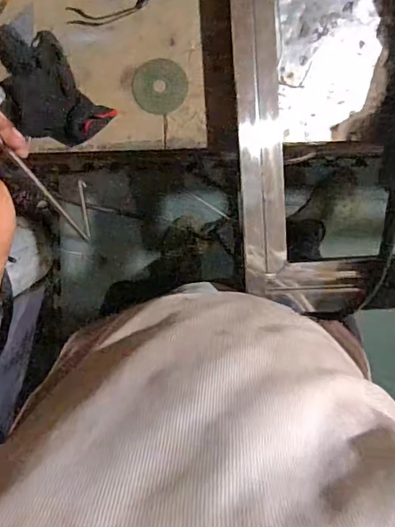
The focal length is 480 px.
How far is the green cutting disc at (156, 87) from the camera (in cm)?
61.2
